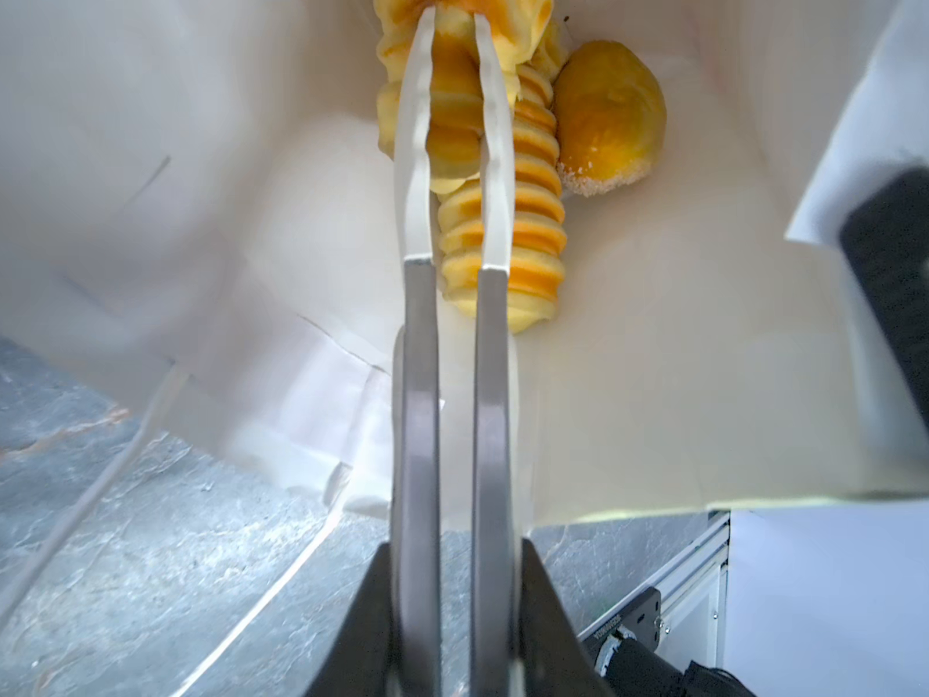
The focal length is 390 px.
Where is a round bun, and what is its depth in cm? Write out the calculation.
Position in the image: (611, 112)
Edge pixels: (606, 40), (614, 187)
Size in the image = √((614 − 606)² + (187 − 40)²) = 147 px
Actual size ≈ 6.5 cm
Depth = focal length × actual size / size in the image = 390 × 6.5 / 147 = 17.2 cm
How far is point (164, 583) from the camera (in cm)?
17.9
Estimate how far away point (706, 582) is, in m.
0.549
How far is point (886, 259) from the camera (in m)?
0.079
